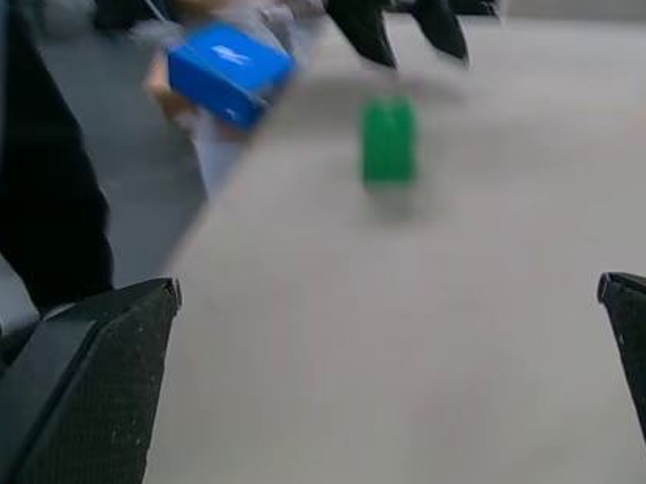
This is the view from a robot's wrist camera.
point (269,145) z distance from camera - 17.0 in
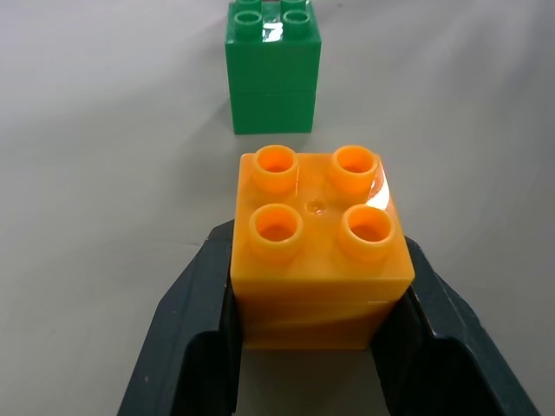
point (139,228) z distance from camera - 4.6 in
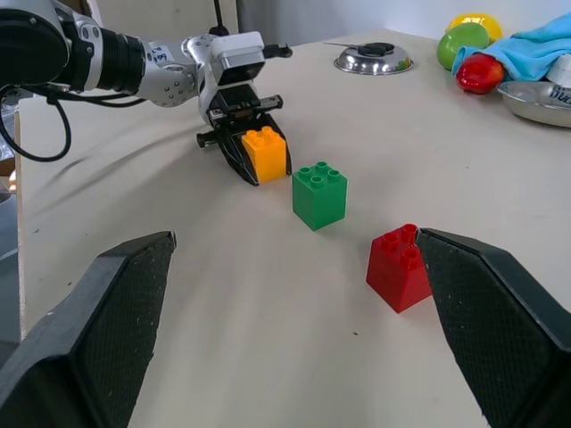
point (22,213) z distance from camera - 13.3 in
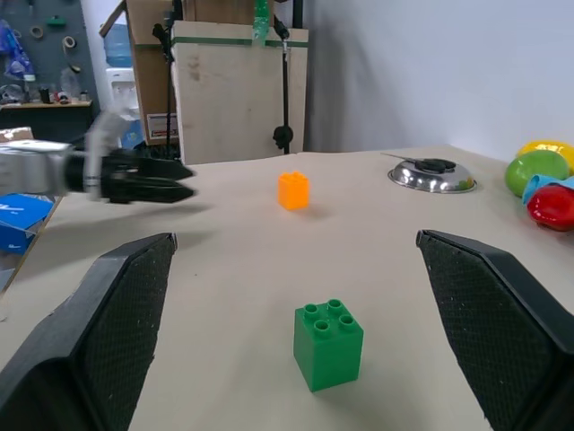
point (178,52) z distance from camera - 37.4 in
